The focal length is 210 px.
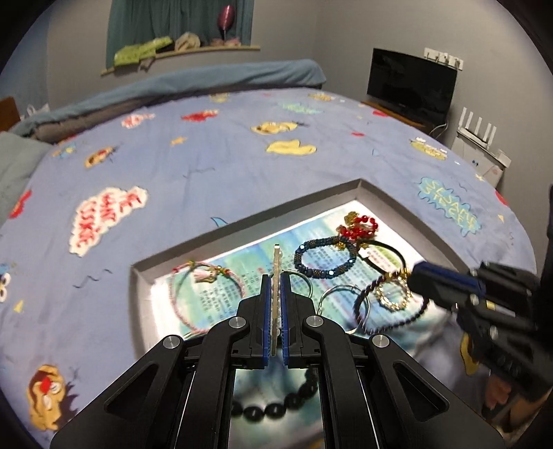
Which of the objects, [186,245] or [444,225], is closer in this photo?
[186,245]

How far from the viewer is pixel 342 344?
64 millimetres

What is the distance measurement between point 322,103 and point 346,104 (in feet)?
0.418

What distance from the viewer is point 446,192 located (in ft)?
1.063

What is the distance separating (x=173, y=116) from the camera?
606mm

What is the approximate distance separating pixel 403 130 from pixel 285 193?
61.0 centimetres

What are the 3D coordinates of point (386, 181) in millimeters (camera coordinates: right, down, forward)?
(193, -82, 330)

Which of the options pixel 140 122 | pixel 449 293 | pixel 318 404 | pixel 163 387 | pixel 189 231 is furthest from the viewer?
pixel 140 122

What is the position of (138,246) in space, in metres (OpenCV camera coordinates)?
(-0.166, 0.022, 0.218)

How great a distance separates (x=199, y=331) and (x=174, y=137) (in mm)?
479

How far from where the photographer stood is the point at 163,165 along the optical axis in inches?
13.87

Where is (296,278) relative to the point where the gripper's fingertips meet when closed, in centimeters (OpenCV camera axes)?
(1.9, 1.3, 6.7)

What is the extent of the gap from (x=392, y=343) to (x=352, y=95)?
6.868ft

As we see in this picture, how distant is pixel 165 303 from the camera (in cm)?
17.2

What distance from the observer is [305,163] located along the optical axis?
1.177 ft

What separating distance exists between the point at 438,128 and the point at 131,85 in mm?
1790

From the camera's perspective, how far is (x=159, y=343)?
61mm

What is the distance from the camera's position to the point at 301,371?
0.134m

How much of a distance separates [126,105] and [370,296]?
1.107 metres

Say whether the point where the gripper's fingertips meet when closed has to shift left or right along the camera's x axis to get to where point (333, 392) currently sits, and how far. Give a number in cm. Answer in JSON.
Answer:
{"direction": "right", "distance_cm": 1.6}

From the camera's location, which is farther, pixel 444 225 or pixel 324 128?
pixel 324 128

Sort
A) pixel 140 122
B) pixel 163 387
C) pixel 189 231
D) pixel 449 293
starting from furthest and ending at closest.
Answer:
pixel 140 122, pixel 189 231, pixel 449 293, pixel 163 387

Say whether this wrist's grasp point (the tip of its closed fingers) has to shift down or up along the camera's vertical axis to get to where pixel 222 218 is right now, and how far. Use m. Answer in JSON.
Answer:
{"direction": "up", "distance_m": 0.047}

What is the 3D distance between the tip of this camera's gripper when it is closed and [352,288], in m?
0.095

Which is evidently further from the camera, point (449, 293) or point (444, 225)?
point (444, 225)

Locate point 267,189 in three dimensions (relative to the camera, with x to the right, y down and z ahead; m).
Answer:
(-0.013, -0.056, 0.301)

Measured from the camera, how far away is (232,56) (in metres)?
1.591
